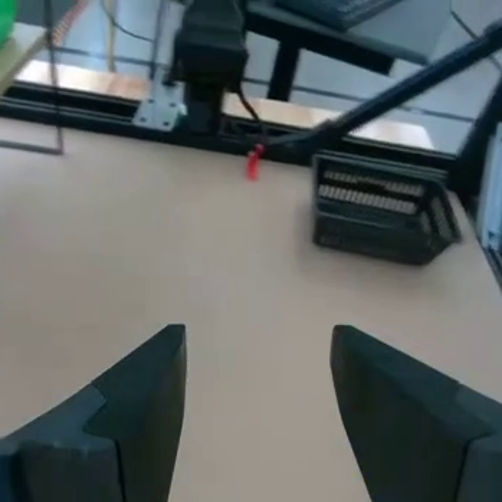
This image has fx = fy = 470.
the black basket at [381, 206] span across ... 6.1 in.
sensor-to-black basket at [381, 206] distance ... 22.1 in.
